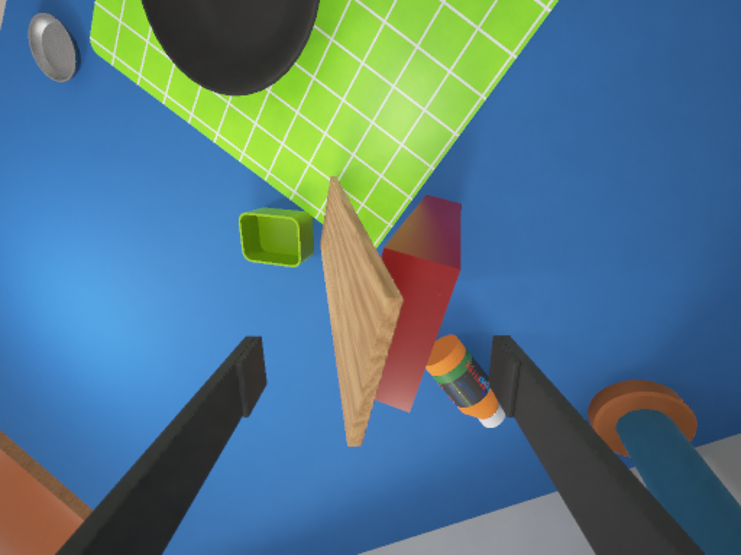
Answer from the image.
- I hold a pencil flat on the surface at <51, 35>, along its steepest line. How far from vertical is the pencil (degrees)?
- 90 deg
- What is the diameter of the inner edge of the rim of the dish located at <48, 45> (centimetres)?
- 6.2 centimetres
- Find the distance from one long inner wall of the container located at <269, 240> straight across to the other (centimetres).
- 5.2 centimetres
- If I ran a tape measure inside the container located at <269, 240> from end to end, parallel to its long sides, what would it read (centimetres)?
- 6.8 centimetres
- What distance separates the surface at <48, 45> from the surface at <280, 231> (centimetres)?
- 34.4 centimetres
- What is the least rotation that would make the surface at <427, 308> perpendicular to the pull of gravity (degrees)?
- 0 deg
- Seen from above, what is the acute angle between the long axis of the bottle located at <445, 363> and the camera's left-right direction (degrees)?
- 50 deg
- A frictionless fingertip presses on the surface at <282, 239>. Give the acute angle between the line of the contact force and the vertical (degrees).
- 0 deg
